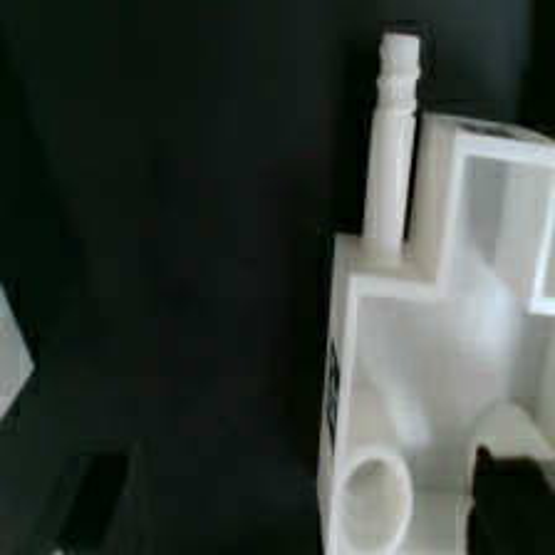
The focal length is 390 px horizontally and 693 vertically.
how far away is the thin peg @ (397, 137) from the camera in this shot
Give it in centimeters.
around 13.8 centimeters

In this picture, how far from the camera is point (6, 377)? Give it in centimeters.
around 15.5 centimeters

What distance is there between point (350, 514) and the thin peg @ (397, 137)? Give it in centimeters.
around 9.0 centimeters

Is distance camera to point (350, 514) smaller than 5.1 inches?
no

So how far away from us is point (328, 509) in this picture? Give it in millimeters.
around 159 millimeters

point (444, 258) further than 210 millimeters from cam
no

